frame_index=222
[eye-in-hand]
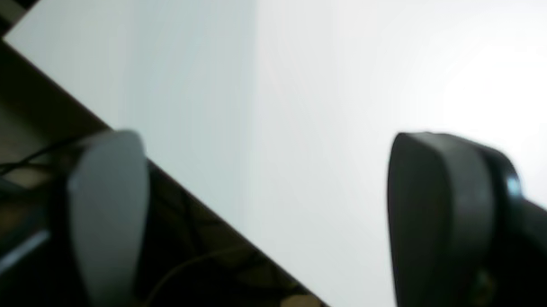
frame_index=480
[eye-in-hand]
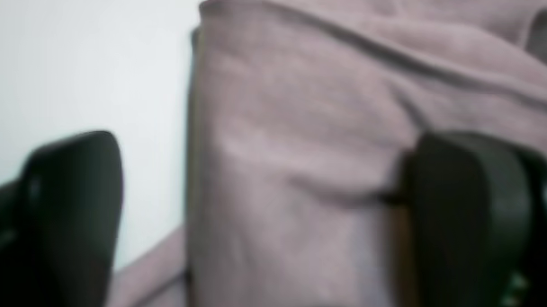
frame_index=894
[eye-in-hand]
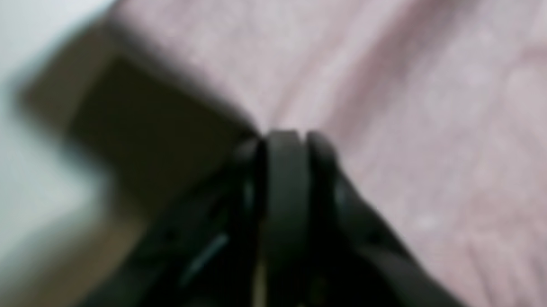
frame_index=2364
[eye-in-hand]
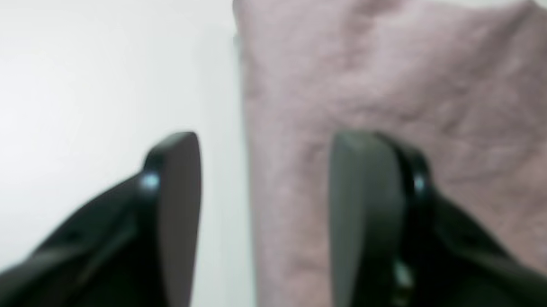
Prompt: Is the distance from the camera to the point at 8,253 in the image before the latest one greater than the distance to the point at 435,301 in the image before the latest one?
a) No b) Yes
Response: b) Yes

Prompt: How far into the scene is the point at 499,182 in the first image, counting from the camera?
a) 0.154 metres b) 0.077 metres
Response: b) 0.077 metres

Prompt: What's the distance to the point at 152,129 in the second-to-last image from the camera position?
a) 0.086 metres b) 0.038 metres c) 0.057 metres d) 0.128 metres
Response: d) 0.128 metres

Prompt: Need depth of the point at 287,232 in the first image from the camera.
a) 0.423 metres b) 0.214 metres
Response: b) 0.214 metres

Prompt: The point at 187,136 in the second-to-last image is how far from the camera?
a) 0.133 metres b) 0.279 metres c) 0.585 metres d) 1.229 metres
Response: a) 0.133 metres

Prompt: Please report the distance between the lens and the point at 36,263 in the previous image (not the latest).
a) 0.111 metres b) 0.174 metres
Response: a) 0.111 metres

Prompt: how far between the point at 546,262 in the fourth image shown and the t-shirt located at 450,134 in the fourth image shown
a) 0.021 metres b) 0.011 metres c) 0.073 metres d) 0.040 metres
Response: c) 0.073 metres

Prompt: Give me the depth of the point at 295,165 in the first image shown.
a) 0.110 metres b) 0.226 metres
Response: b) 0.226 metres

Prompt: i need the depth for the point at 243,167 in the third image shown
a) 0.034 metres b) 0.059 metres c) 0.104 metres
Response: c) 0.104 metres

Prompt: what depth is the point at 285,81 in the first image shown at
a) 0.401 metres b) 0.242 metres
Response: b) 0.242 metres

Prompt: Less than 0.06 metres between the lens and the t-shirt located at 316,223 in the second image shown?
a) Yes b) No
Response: b) No

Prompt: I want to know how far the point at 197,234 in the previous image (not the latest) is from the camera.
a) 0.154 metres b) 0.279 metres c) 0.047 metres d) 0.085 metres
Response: d) 0.085 metres

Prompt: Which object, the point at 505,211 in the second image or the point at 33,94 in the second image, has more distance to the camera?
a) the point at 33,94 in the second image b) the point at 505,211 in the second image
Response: a) the point at 33,94 in the second image

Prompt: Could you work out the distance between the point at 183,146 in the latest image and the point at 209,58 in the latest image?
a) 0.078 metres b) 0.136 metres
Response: b) 0.136 metres

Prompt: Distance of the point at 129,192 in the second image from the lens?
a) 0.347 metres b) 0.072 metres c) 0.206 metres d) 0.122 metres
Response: d) 0.122 metres

